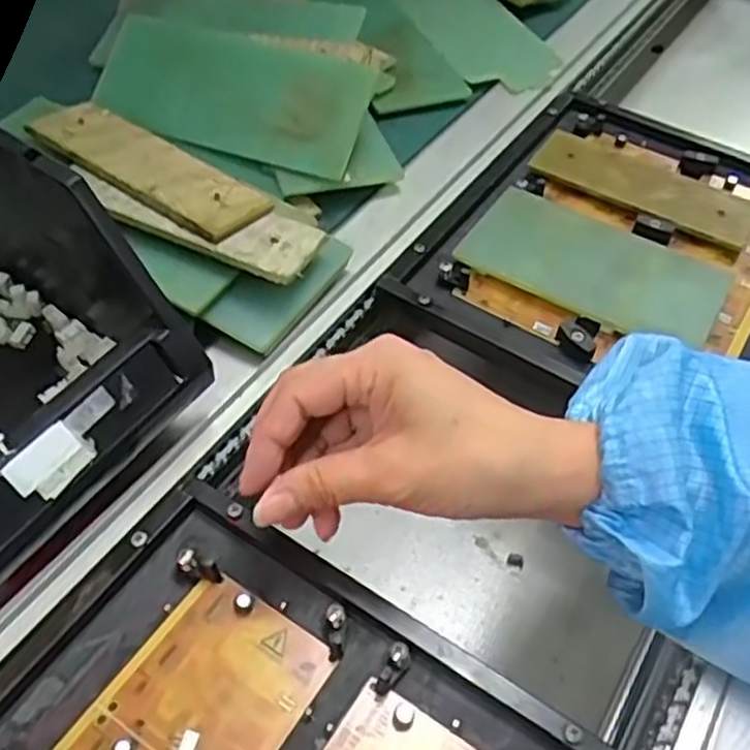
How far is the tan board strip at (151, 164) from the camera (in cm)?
44.4
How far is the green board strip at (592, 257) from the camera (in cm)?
48.6
